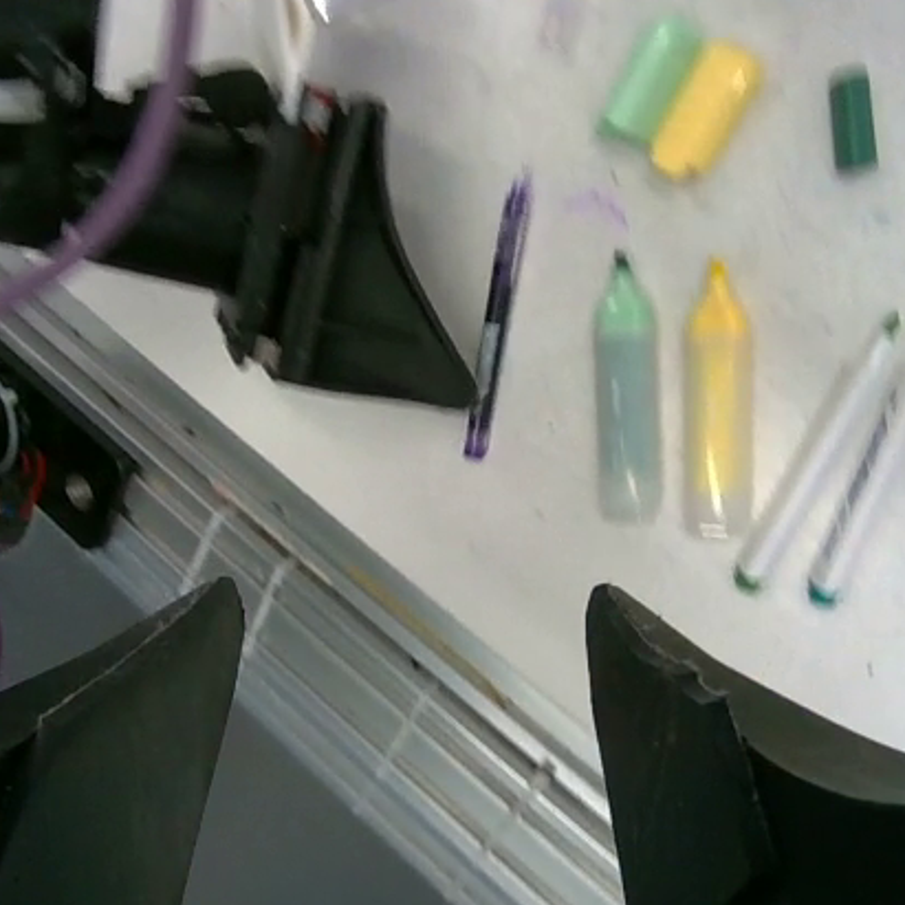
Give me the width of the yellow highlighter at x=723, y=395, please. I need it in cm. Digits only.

2.5

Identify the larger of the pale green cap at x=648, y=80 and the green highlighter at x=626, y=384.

green highlighter

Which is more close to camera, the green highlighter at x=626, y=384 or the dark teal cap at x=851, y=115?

dark teal cap

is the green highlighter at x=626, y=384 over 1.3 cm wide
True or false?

true

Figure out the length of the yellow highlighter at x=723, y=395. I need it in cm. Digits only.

10.6

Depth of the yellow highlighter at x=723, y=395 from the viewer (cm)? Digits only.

31.6

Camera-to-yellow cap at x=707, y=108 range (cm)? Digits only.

29.5

